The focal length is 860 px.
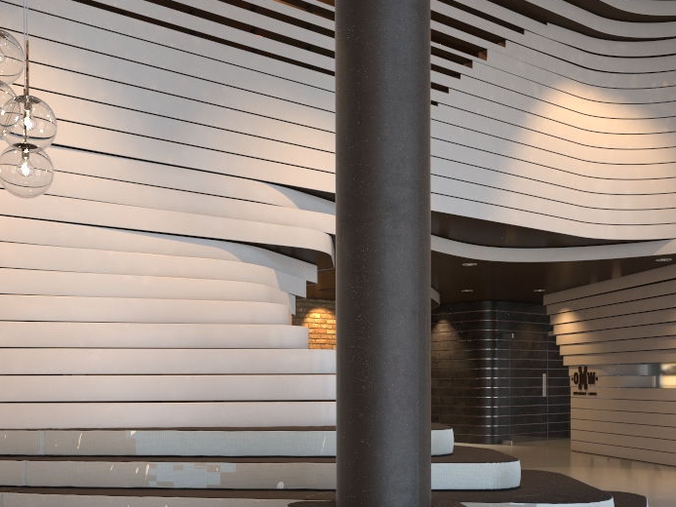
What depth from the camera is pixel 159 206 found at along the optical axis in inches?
263

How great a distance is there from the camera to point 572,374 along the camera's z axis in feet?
47.5

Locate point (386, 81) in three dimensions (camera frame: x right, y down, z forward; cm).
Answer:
(18, -63, 336)

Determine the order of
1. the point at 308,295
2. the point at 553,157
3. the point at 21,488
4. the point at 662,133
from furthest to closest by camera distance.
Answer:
the point at 308,295 → the point at 662,133 → the point at 553,157 → the point at 21,488

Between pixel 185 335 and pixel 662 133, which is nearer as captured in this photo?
pixel 185 335

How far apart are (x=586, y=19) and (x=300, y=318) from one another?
238 inches

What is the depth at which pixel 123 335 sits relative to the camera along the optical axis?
582cm

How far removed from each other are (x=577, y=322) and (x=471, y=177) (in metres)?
6.04

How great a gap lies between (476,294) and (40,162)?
42.8 feet

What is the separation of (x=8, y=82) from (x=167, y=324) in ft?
10.8

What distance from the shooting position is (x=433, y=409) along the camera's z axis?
16803 millimetres

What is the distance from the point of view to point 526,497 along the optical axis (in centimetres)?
471

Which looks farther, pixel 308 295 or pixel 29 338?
pixel 308 295

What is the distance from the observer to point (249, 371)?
19.1 ft

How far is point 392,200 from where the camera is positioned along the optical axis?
10.8 ft

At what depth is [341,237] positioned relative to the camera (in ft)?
11.1

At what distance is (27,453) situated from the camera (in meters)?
5.35

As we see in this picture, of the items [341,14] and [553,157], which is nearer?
[341,14]

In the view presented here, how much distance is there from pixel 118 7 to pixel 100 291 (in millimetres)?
2139

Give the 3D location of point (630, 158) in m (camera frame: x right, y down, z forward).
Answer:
(3.48, -1.10, 10.64)

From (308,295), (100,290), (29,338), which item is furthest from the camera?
(308,295)

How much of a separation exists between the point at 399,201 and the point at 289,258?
460 centimetres

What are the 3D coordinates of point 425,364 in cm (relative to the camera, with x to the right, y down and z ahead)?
(34, 42, 329)
